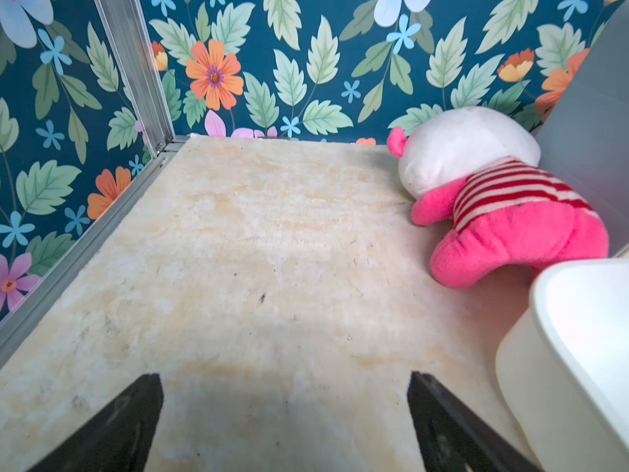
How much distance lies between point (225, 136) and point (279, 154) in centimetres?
12.1

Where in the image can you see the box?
(598, 347)

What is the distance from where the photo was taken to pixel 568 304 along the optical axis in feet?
0.524

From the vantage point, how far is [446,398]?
8.3cm

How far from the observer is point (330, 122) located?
1.365ft

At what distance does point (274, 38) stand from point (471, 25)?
9.67 inches

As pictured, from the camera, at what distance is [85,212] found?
0.302m

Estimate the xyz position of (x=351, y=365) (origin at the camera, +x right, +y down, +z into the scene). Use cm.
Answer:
(2.3, 8.0, 17.6)

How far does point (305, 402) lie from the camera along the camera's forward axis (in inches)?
6.22

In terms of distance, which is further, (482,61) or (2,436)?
(482,61)

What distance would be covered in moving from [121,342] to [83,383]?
0.092 ft

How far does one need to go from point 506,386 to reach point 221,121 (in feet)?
1.477

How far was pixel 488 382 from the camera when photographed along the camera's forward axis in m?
0.177

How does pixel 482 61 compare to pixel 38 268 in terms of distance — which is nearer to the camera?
pixel 38 268

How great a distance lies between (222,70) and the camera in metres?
0.376

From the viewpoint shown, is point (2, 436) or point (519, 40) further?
point (519, 40)

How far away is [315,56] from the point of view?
1.189ft

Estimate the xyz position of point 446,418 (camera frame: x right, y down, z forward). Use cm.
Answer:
(3.8, 4.9, 8.0)
